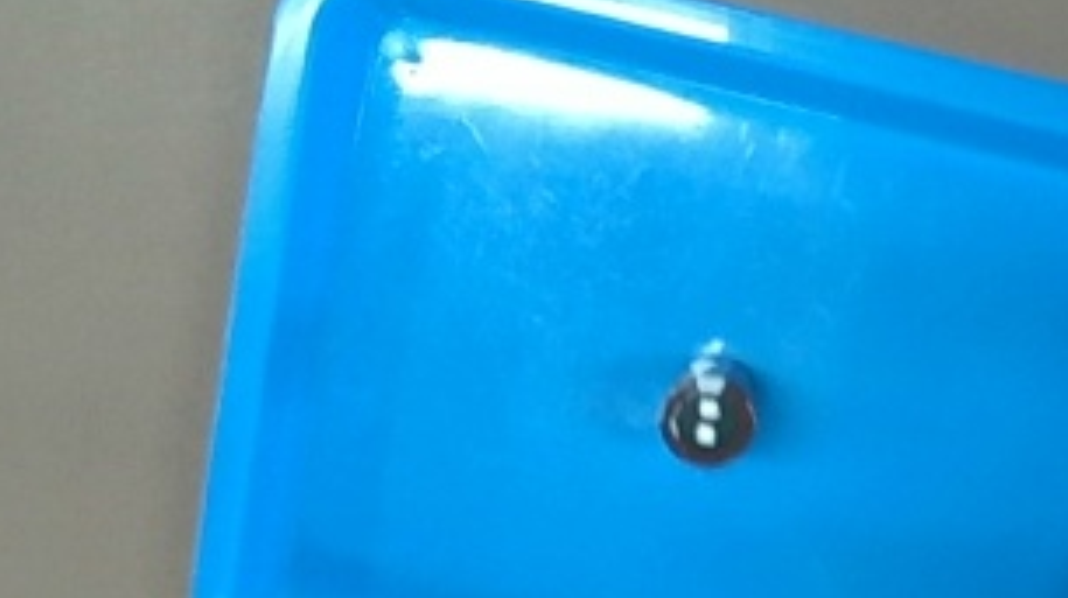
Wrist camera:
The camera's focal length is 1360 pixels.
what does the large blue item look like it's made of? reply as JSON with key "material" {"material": "plastic"}
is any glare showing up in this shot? Yes, there's bright glare near the top.
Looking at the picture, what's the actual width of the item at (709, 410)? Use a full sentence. The width of the item at (709, 410) is 3.3cm.
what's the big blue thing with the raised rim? a blue tray or shallow bin
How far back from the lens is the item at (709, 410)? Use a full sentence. Looking through the camera, the item at (709, 410) is about 42.5cm away.
